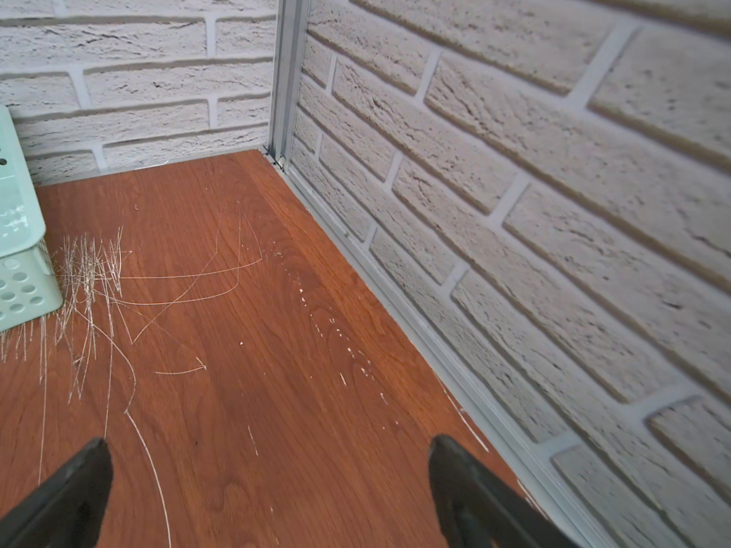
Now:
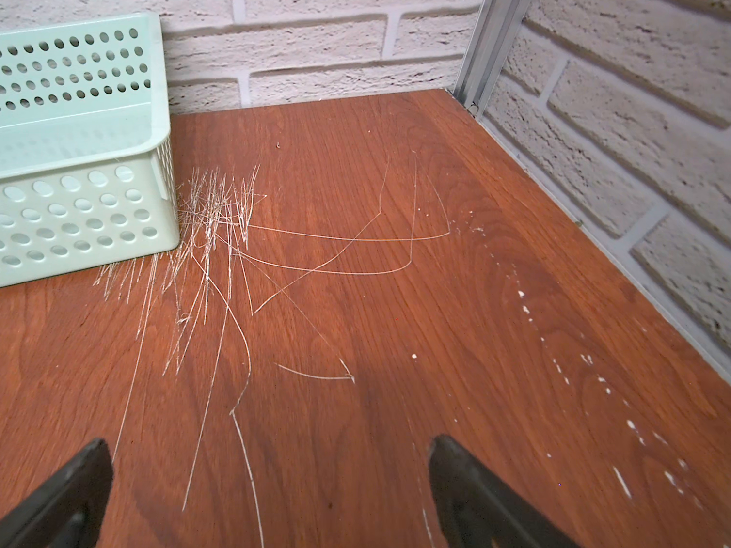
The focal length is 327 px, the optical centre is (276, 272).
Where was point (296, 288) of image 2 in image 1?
[162, 317]
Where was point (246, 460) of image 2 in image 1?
[140, 436]
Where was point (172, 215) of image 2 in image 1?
[55, 283]
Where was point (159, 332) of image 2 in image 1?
[58, 374]
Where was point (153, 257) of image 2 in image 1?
[41, 318]
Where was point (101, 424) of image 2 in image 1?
[24, 450]
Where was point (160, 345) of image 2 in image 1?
[61, 383]
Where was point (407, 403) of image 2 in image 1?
[238, 372]
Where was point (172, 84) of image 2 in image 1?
[29, 160]
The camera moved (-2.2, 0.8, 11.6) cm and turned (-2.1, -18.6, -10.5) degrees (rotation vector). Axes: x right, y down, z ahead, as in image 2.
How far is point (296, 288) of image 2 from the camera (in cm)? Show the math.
Match in image 1: (162, 317)
Lens distortion: small
Without the rotation = (162, 317) rotated by (2.1, 18.6, 10.5) degrees = (267, 292)
Shift in x = 267 - 296 = -29 px
Pixels from centre = 267 - 276 = -9 px
Depth = (focal length * move right - pixels from centre * move ahead) / shift = (327 * (-2.2) - (-9) * 11.6) / (-29) = (-719.4 - (-104.4)) / (-29) = -615 / (-29) = 21.2 cm
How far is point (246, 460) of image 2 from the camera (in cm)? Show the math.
Match in image 1: (140, 436)
Lens distortion: small, but non-square pixels can throw off triangulation
Estimated depth ~ 15.8 cm
